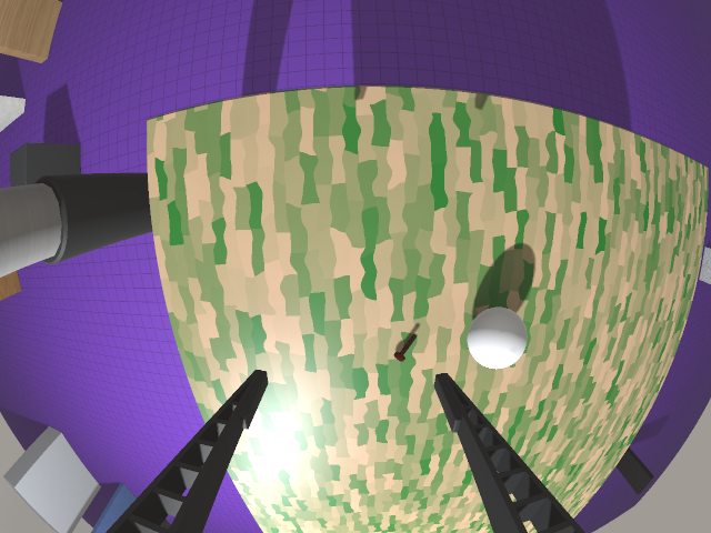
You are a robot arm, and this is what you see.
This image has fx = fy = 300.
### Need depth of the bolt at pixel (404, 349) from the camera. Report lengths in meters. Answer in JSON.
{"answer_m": 0.223}

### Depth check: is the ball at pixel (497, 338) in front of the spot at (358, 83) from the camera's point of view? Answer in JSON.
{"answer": true}

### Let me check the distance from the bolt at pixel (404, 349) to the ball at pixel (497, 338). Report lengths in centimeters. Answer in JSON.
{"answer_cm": 7.2}

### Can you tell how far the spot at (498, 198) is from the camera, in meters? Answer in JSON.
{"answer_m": 0.199}

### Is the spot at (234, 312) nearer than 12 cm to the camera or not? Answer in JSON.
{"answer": false}

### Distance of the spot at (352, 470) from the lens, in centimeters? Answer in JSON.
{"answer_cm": 27.1}

